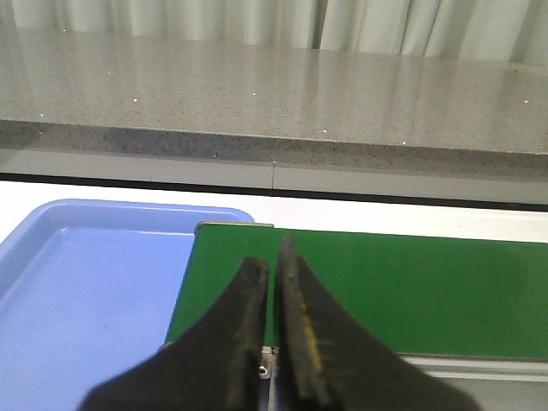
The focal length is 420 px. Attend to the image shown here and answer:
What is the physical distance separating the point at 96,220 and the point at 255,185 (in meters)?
0.22

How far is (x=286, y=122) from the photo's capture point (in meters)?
0.62

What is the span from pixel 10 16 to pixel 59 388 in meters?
1.08

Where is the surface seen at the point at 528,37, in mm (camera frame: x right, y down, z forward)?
(655, -432, 1076)

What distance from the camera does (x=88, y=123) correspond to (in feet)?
1.89

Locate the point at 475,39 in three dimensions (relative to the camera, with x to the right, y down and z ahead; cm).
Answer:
(51.2, -42.1, 106.3)

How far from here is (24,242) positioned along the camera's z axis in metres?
0.47

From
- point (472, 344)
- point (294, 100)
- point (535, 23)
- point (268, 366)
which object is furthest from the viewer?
point (535, 23)

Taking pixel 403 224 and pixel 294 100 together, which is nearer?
pixel 403 224

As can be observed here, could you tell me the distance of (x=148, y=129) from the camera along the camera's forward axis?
571 millimetres

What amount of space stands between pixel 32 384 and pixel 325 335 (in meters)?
0.36

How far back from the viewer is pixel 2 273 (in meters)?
0.43

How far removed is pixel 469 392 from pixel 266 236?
0.700ft

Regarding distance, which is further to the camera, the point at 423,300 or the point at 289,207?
the point at 289,207

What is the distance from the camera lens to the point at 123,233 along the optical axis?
0.52 meters

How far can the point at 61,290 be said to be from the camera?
1.436ft

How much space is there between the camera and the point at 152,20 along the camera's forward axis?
104.7 cm

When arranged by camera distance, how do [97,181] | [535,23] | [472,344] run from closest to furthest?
[472,344], [97,181], [535,23]

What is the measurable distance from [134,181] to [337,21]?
2.268ft

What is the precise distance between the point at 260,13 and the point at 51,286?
82.9 centimetres

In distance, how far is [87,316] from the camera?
41.1cm

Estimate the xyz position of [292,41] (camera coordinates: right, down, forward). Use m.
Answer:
(0.046, -0.414, 1.058)

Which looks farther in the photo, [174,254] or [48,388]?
[174,254]
